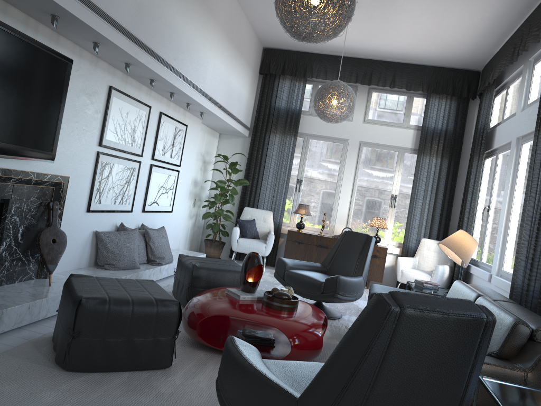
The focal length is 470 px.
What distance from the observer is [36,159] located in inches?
120

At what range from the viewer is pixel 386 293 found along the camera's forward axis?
1.28 meters

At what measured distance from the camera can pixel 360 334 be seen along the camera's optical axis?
1269mm

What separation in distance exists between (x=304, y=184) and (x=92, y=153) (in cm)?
385

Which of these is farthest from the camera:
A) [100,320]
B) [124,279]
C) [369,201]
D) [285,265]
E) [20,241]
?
[369,201]

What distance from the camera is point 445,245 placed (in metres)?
4.22

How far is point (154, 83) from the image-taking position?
13.9 feet

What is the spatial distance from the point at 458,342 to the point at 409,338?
153 mm

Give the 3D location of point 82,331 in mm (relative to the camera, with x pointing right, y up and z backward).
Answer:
(-926, -727, -2309)

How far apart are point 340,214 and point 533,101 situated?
3084mm

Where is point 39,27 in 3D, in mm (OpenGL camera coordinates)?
(-1508, 1022, -3061)

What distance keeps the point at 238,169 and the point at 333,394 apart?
5.44m

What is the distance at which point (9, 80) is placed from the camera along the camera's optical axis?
107 inches

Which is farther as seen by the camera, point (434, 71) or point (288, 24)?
point (434, 71)

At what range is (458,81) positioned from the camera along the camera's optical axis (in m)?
6.68

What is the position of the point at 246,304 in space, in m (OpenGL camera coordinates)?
(-0.15, -0.78, -3.05)

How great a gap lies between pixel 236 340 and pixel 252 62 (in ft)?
18.2

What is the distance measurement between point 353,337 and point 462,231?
11.0 feet

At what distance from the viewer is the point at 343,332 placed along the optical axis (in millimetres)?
3930

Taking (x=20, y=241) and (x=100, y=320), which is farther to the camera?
(x=20, y=241)

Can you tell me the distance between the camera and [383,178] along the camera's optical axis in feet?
22.8

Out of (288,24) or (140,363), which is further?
(288,24)

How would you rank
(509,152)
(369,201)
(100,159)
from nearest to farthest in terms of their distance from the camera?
1. (100,159)
2. (509,152)
3. (369,201)
